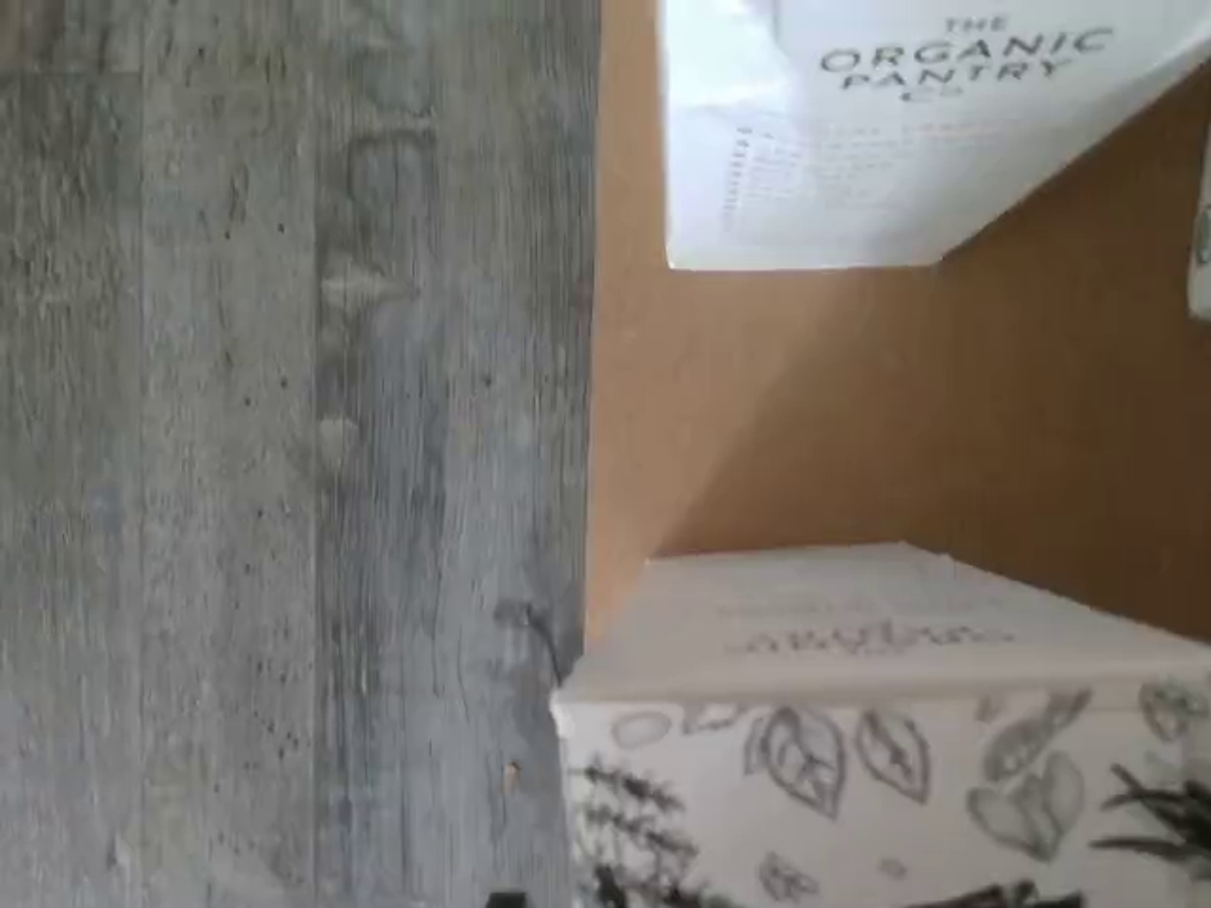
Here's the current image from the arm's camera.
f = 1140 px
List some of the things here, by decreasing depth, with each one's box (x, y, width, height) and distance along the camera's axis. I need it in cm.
brown cardboard box: [588, 0, 623, 636]; 28.5 cm
white paper packet: [660, 0, 551, 271]; 15.4 cm
white leaf-print box: [553, 545, 658, 363]; 10.1 cm

